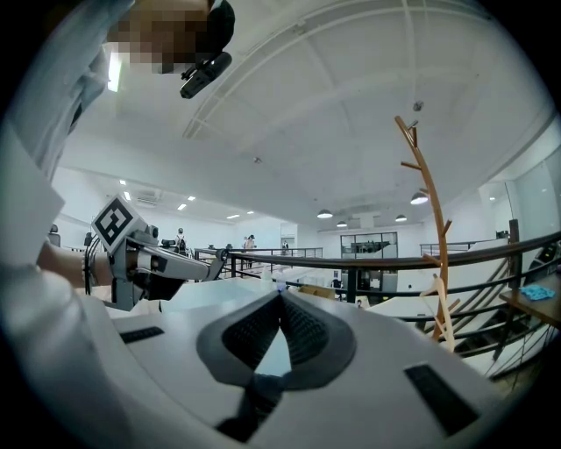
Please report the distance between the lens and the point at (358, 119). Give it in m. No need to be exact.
2.17 m.
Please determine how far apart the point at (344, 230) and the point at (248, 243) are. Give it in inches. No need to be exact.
189 in.
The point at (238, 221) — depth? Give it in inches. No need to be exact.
230 in.
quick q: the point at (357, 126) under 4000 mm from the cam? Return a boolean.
True
